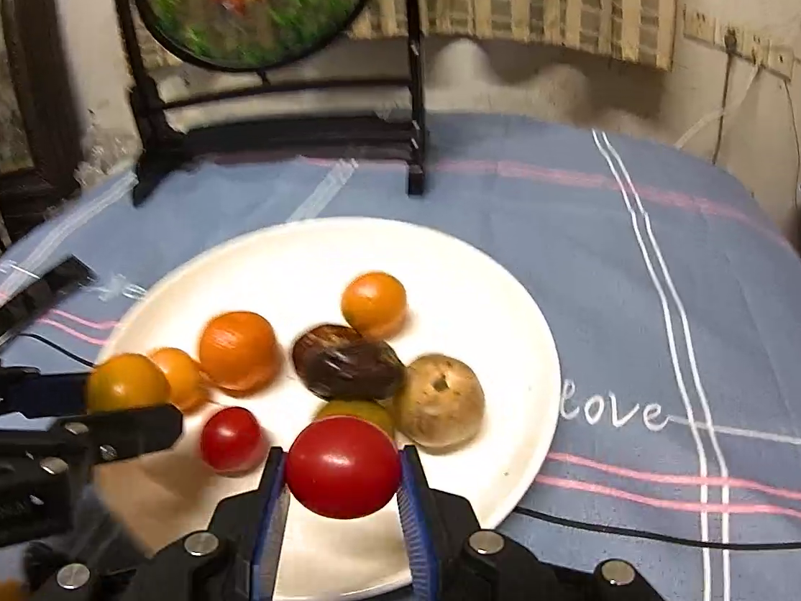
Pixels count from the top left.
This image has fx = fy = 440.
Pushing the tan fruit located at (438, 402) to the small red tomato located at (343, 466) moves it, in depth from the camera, closer
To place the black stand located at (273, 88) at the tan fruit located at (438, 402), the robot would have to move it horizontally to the right in the image.
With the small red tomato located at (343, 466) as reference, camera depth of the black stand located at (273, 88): farther.
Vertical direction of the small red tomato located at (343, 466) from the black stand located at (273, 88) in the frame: down
